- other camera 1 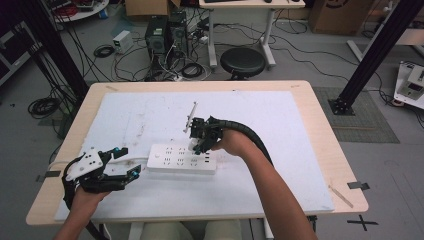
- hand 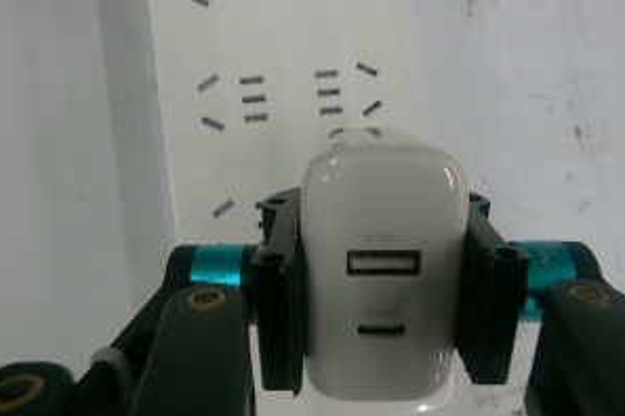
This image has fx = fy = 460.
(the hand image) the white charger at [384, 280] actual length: 55 millimeters
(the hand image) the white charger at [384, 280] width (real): 31 millimeters
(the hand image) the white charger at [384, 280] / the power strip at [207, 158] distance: 85 millimeters
